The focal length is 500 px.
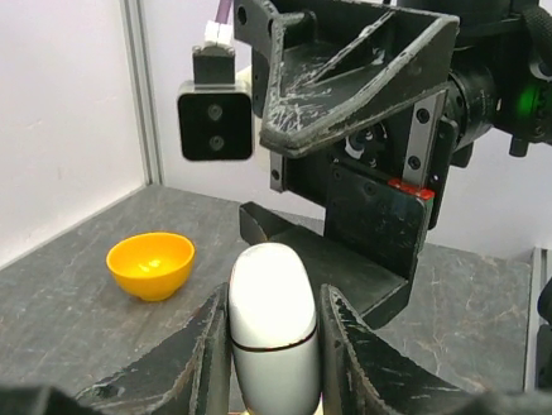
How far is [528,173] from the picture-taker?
0.725 m

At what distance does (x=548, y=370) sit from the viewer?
484mm

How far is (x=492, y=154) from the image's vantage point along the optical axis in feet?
2.422

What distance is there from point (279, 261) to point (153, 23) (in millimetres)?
881

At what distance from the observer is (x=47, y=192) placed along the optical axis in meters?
0.817

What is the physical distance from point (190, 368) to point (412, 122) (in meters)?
0.152

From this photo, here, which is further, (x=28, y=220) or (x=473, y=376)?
(x=28, y=220)

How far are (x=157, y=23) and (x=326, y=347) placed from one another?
0.898 metres

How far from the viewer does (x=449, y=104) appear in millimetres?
237

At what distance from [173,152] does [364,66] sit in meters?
0.871

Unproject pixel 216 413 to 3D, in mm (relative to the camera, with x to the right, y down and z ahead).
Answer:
(-11, 40, 93)

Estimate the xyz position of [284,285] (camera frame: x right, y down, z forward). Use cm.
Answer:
(0.2, 1.9, 12.2)

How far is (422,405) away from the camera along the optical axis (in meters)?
0.066

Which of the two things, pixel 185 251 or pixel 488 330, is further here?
pixel 185 251

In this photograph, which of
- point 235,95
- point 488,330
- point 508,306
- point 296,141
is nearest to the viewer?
point 296,141

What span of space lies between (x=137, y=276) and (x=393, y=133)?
0.461 meters

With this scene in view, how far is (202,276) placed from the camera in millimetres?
703

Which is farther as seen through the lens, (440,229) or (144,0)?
(144,0)

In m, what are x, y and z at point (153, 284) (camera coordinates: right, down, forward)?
(-0.152, 0.095, 0.613)

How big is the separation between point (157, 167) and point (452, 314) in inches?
25.98

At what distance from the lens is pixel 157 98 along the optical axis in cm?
97.2

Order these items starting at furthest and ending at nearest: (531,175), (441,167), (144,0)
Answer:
(144,0)
(531,175)
(441,167)

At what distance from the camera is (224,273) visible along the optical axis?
2.329 feet
